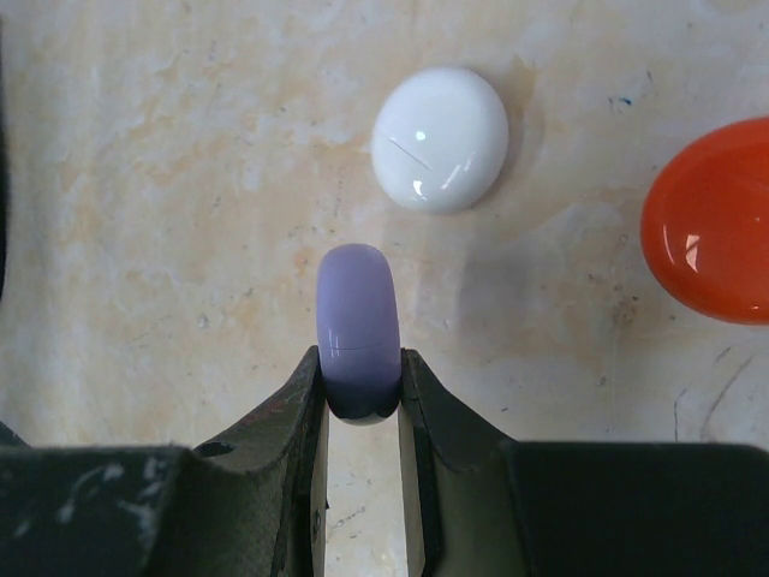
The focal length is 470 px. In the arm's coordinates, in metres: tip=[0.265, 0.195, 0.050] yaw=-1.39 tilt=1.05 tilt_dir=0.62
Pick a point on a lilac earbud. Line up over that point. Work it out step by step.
Lilac earbud: pixel (358, 337)
Where the gripper would land: (430, 348)
Gap right in the image: about 0.023 m, after correcting for the viewing angle (in raw pixels, the point is left of the landing spot)
Gap up in the image: about 0.009 m
Image right, in the arm's axes = (cos(yaw), sin(yaw)) = (cos(-1.39), sin(-1.39)) = (0.180, -0.984)
Image up, in the arm's axes = (-sin(yaw), cos(yaw)) = (0.984, 0.180)
Move = gap right * image right + gap up * image up = 0.023 * (0.180, -0.984) + 0.009 * (0.984, 0.180) = (0.013, -0.021) m
Target = tip + move = (0.265, 0.195) + (0.013, -0.021) = (0.278, 0.174) m
Distance to move = sqrt(0.013^2 + (-0.021)^2) = 0.025 m
Lined up before the move (within 0.02 m)? 0.025 >= 0.02, so no
